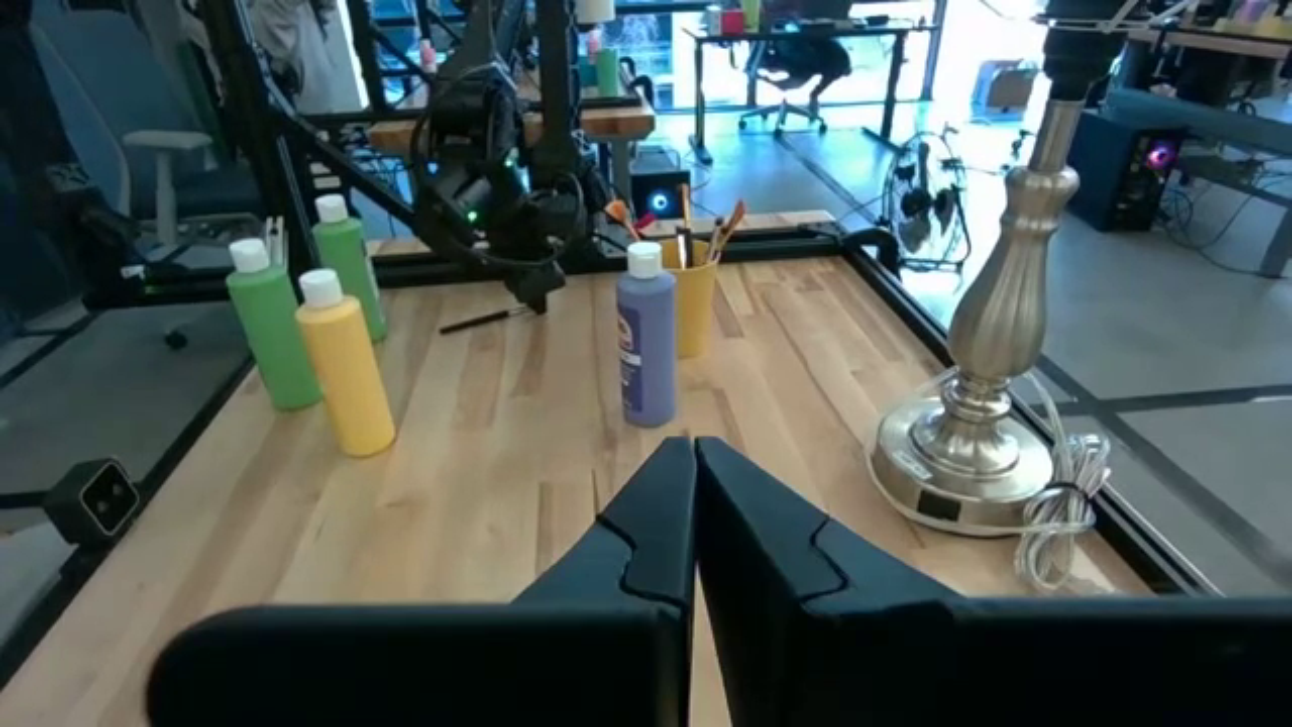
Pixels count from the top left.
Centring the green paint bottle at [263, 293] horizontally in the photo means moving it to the right.
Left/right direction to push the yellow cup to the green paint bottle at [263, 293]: left.
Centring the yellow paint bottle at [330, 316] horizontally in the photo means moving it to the right.
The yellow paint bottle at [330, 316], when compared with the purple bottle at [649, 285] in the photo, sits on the left.
